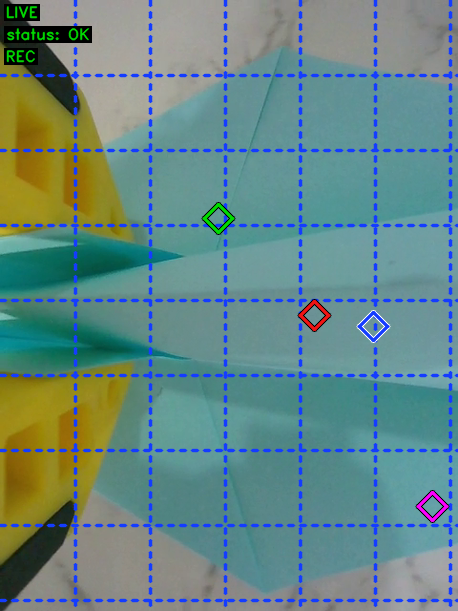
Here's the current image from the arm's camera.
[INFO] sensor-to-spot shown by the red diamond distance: 7.7 centimetres
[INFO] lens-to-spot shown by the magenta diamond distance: 8.6 centimetres
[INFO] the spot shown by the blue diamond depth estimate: 7.7 centimetres
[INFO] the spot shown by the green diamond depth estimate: 9.1 centimetres
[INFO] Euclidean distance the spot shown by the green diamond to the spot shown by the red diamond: 3.4 centimetres
